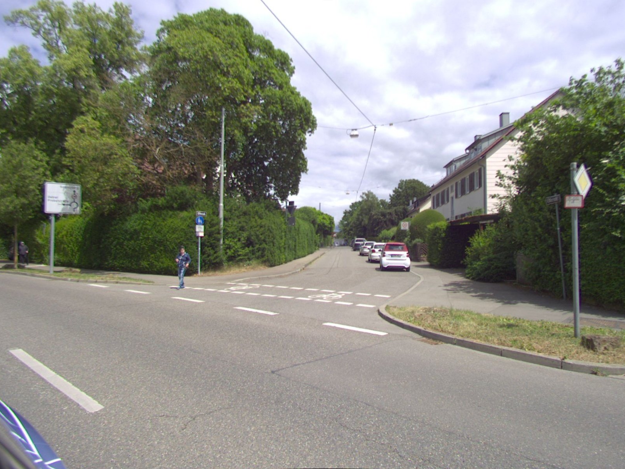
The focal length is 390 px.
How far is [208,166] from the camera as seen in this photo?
25587 mm

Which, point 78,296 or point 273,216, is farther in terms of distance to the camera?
point 273,216

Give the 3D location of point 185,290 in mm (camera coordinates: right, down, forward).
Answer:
(-4475, 1922, 13993)

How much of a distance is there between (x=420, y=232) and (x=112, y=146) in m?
20.6

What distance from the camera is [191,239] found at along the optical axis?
1902 cm

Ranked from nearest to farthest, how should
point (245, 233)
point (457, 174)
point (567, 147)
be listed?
point (567, 147) → point (245, 233) → point (457, 174)

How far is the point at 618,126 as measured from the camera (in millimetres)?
8818

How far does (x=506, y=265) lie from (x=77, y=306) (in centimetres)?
1365

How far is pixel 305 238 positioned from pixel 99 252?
17.5 meters

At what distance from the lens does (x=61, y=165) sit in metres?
33.0

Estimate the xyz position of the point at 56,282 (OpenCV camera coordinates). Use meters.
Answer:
(-10.67, 1.95, 16.77)

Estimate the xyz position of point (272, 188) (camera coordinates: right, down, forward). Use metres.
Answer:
(-2.63, -2.91, 25.70)

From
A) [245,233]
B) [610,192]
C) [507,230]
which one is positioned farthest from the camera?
[245,233]

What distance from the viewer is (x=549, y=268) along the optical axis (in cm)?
1095

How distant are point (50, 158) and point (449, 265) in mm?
32157

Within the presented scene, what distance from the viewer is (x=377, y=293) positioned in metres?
12.7

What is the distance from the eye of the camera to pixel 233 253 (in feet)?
68.6

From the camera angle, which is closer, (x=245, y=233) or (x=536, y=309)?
(x=536, y=309)

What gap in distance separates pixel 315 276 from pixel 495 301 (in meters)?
9.74

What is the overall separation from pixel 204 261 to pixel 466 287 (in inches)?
482

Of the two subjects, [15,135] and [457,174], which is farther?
[15,135]

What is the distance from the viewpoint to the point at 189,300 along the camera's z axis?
11.2m

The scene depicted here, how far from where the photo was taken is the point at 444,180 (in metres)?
37.5
